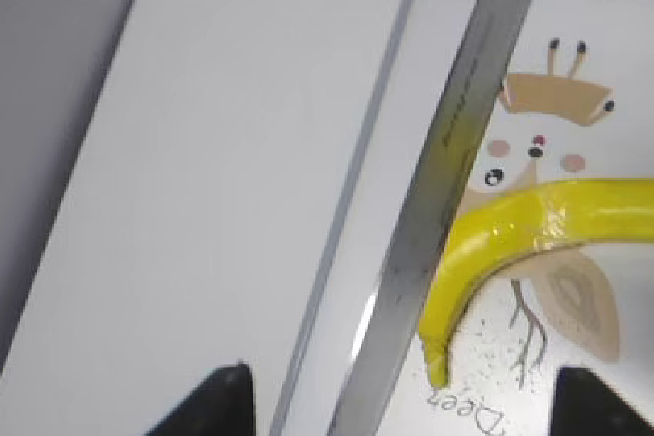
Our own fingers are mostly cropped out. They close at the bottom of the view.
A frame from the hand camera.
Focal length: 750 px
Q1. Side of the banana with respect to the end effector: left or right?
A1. right

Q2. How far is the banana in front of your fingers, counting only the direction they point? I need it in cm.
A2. approximately 25.9 centimeters

